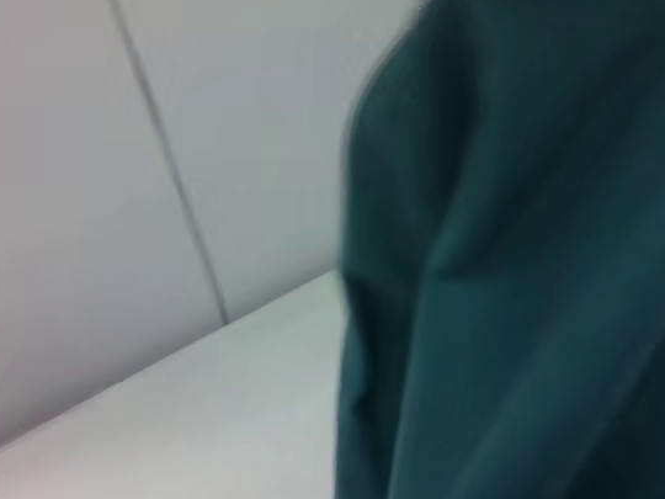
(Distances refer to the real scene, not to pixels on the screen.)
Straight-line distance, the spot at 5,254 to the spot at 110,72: 16.2 cm.
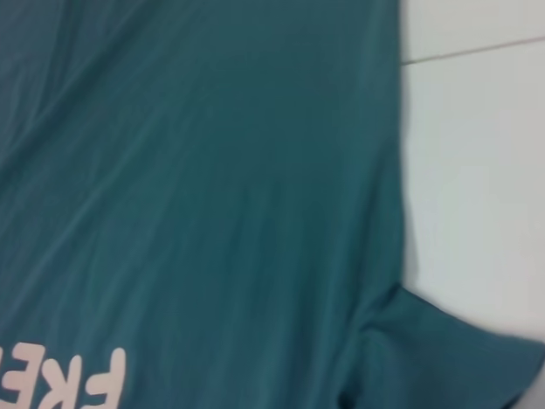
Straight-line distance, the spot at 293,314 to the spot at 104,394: 13.6 cm.
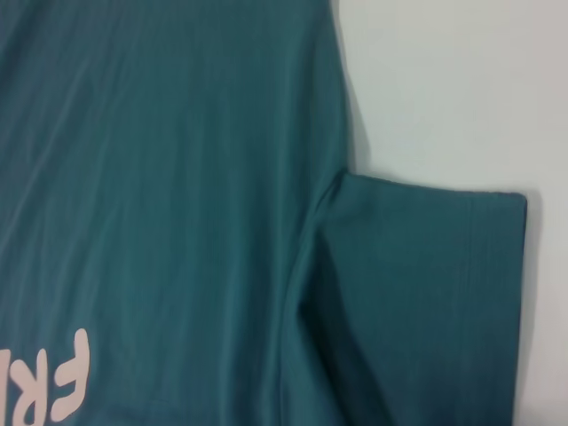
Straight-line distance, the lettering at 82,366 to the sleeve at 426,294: 20.5 cm.
